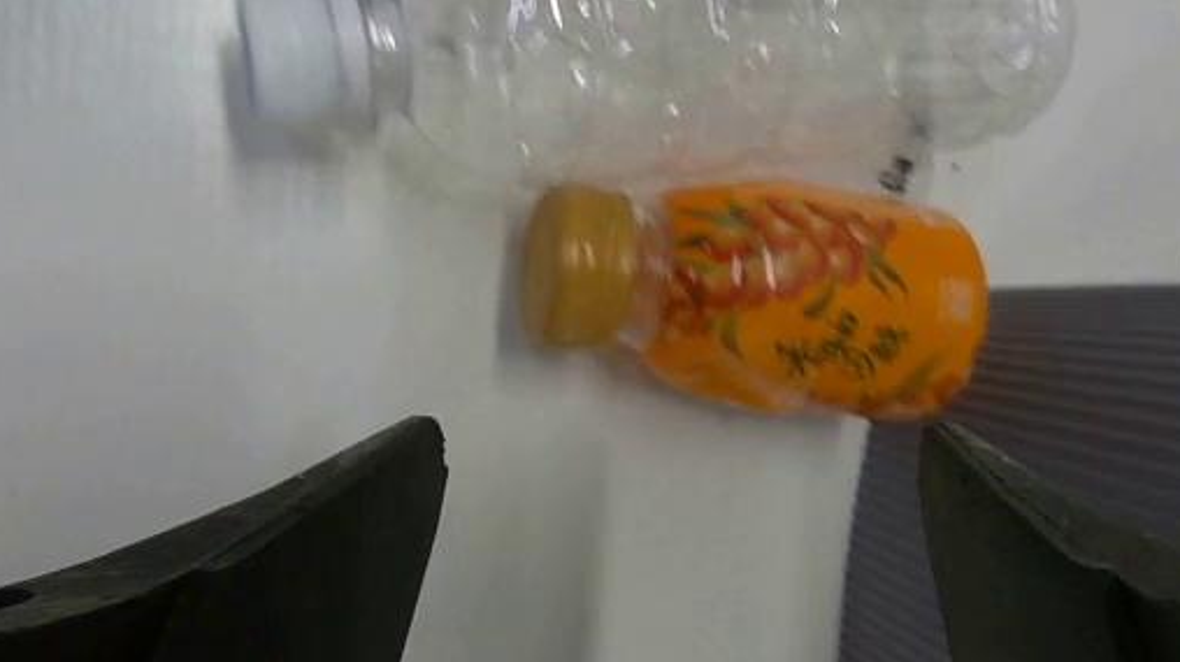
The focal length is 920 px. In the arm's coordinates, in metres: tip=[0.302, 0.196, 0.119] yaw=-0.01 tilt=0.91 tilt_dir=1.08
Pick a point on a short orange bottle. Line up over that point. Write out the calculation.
Short orange bottle: pixel (767, 296)
Spot straight below the gripper: (482, 362)
Offset right in the picture ≈ 0.051 m
Offset up in the picture ≈ 0.019 m
Picture right, in the arm's axes = (cos(yaw), sin(yaw)) = (cos(-0.01), sin(-0.01)) = (1.000, -0.010)
Picture up, in the arm's axes = (-sin(yaw), cos(yaw)) = (0.010, 1.000)
Move = offset right * picture right + offset up * picture up = 0.051 * (1.000, -0.010) + 0.019 * (0.010, 1.000) = (0.051, 0.018) m
New position = tip + move = (0.302, 0.196) + (0.051, 0.018) = (0.353, 0.214) m
Distance to move = sqrt(0.051^2 + 0.018^2) = 0.054 m
Already lined up (within 0.02 m)? 0.054 >= 0.02, so no
